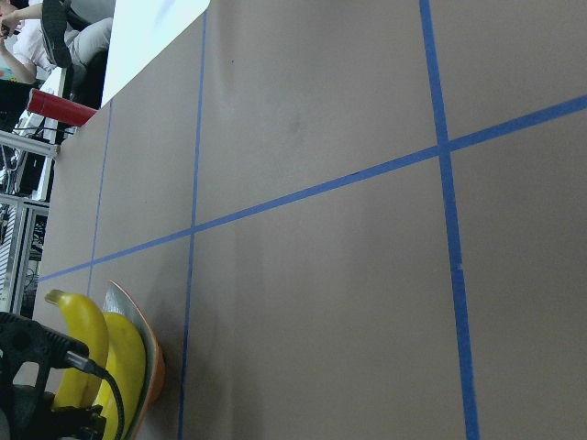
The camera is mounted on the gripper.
- distance from camera to the point at column 117, row 184 (cm)? A rough figure will do. Use a full sentence.
- The range from the camera to the point at column 117, row 184 is 89 centimeters.
- From the viewpoint of this shot, is the point at column 111, row 336 under 30 centimeters away? Reply YES or NO.
- NO.
- Let me know whether the point at column 138, row 287 is farther from the camera than 49 centimeters. Reply YES or NO.
- YES.
